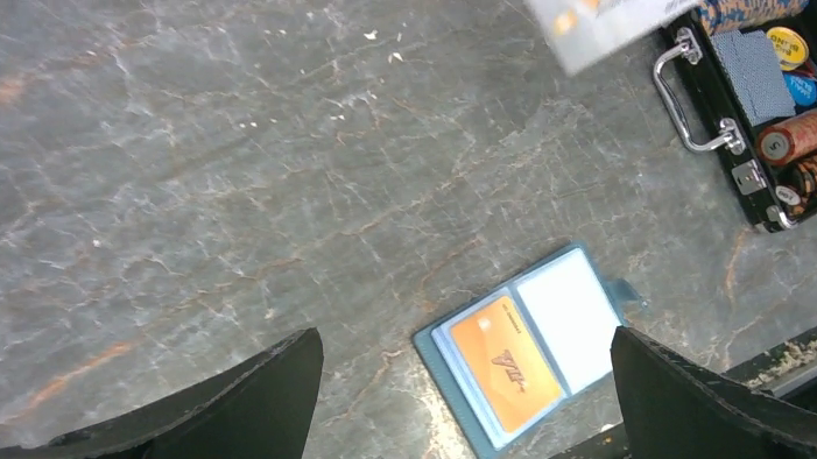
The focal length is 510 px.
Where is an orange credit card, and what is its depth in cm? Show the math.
Pixel: (494, 340)
Opposite edges: (477, 311), (537, 415)
Size in the image = √((537 - 477)² + (415 - 311)²) = 120 px
Actual size ≈ 8.7 cm
Distance = focal length · actual size / size in the image = 510 · 8.7 / 120 = 37.0 cm
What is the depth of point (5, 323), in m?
0.275
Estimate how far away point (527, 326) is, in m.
0.376
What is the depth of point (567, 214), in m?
0.422
